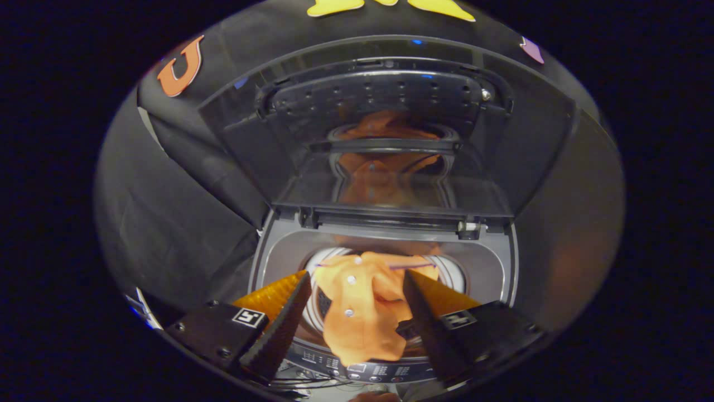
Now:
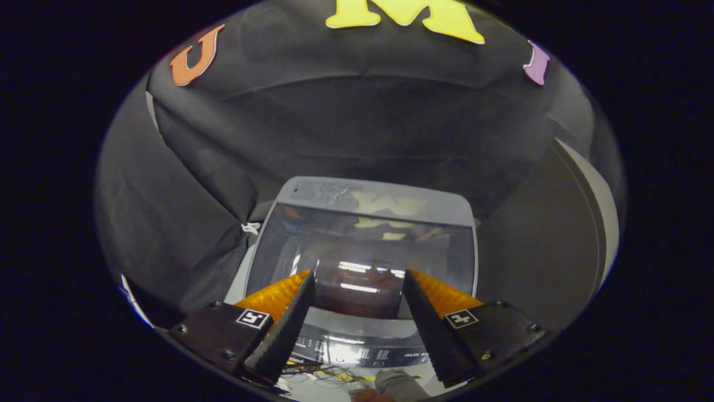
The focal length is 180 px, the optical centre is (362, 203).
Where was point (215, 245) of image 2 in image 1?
[231, 253]
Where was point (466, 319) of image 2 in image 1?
on the gripper
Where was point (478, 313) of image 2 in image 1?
on the gripper
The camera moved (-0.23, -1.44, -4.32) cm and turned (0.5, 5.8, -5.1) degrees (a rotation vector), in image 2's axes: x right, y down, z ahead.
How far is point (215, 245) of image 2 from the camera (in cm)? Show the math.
Same point in image 1: (231, 253)
Lens distortion: too large to triangulate
Depth by eye ≈ 77.6 cm
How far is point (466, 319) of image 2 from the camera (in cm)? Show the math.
Same point in image 1: it moves with the camera, so can't triangulate
Depth by eye ≈ 6.1 cm
